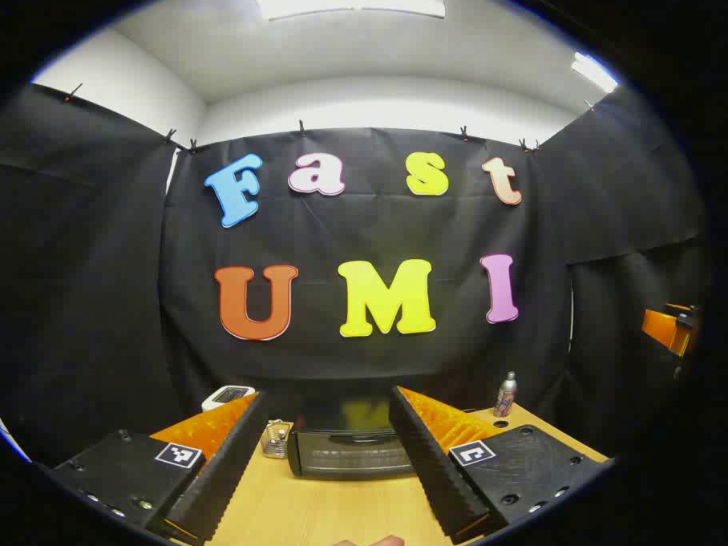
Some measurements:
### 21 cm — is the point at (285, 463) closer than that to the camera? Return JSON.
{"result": false}

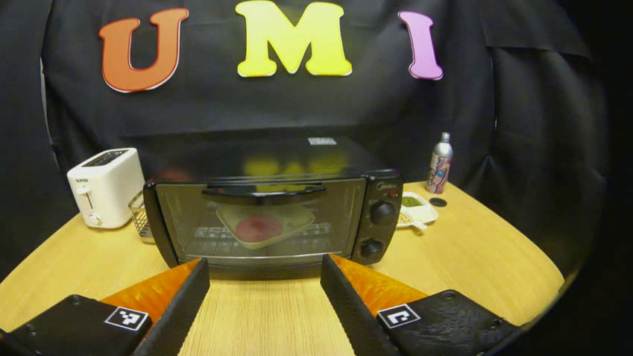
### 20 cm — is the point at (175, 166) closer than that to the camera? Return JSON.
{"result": false}

